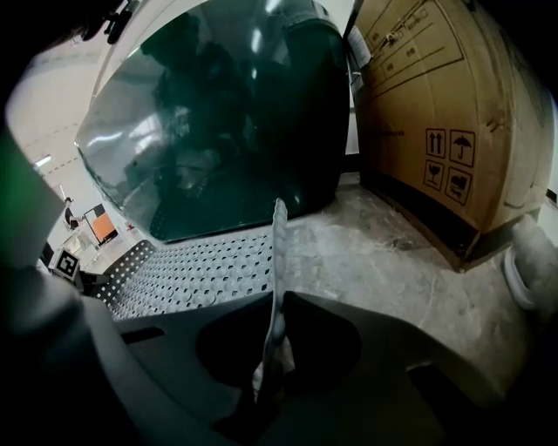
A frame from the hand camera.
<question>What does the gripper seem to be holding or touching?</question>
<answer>A thin, pale upright strip or edge</answer>
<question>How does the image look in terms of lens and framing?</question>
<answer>Wide-angle and distorted, with dark corners</answer>
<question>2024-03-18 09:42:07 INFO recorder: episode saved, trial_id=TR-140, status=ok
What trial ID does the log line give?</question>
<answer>The trial ID is TR-140.</answer>
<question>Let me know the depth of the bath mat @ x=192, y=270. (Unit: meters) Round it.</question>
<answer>0.24</answer>
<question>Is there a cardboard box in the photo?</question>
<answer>Yes, there is a cardboard box on the right.</answer>
